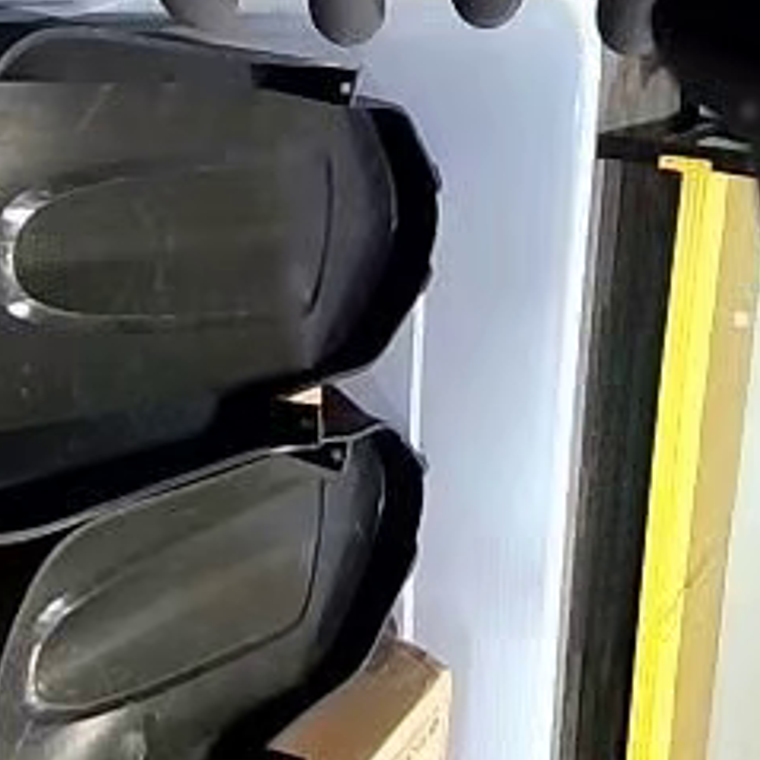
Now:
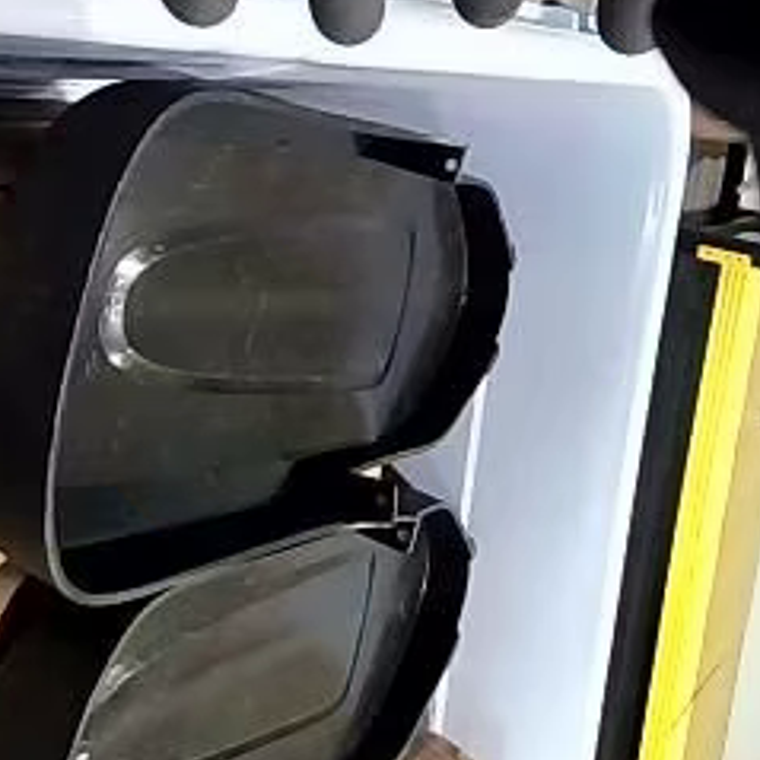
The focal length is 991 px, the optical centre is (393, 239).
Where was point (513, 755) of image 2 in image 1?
[481, 656]
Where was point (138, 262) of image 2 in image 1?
[24, 209]
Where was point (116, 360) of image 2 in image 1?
[14, 309]
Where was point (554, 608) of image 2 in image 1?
[507, 512]
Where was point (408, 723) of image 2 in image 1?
[370, 633]
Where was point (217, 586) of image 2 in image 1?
[149, 518]
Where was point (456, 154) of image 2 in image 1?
[349, 76]
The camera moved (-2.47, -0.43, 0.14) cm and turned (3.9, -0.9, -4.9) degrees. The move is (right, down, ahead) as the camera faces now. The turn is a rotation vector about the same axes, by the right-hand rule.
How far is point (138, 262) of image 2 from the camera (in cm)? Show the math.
Same point in image 1: (24, 209)
Lens distortion: small
Corrected for the turn = (24, 209) rotated by (-3.9, 0.9, 4.9) degrees = (43, 246)
Disparity in x = 43 - 138 = -95 px
Pixels from centre = 43 - 393 = -350 px
Depth = (focal length × move right - pixels from centre × move ahead) / disparity = (991 × (-2.47) - (-350) × 0.14) / (-95) = (-2447.77 - (-49)) / (-95) = -2398.77 / (-95) = 25.3 cm
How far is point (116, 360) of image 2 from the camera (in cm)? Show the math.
Same point in image 1: (14, 309)
Lens distortion: small
Corrected for the turn = (14, 309) rotated by (-3.9, 0.9, 4.9) degrees = (22, 344)
Disparity in x = 22 - 116 = -94 px
Pixels from centre = 22 - 393 = -371 px
Depth = (focal length × move right - pixels from centre × move ahead) / disparity = (991 × (-2.47) - (-371) × 0.14) / (-94) = (-2447.77 - (-51.94)) / (-94) = -2395.83 / (-94) = 25.5 cm
